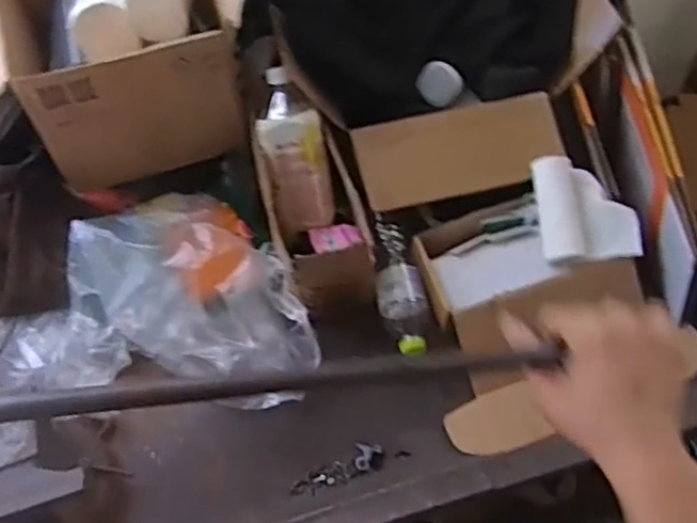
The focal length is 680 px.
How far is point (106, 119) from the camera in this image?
913 mm

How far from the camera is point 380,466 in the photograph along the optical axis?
0.847 m

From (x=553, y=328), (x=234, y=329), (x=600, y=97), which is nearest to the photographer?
(x=553, y=328)

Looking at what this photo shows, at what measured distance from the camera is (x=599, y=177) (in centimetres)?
94.0

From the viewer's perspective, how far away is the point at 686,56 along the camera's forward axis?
1.834 metres

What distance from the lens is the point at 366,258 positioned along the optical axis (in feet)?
2.826

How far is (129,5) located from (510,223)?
57.9 centimetres

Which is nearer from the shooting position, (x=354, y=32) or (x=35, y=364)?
(x=35, y=364)

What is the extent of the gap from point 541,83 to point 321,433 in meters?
0.570

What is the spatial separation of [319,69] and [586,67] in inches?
14.91

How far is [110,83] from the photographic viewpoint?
2.855 feet

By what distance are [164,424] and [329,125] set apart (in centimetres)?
44.2

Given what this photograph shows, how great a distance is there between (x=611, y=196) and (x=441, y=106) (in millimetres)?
264

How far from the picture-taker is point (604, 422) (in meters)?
0.411

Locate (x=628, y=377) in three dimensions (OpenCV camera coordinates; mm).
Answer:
(176, 74, 418)

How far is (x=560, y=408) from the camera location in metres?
0.430

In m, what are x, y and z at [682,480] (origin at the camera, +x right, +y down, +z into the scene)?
(0.198, 0.131, 0.391)

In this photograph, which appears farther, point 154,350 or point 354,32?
point 354,32

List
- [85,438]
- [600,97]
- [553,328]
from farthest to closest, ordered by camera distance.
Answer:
1. [600,97]
2. [85,438]
3. [553,328]

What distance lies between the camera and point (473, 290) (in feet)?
2.888

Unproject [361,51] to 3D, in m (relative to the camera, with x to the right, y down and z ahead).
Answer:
(0.020, -0.301, 1.010)

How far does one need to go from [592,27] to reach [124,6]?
63.1cm
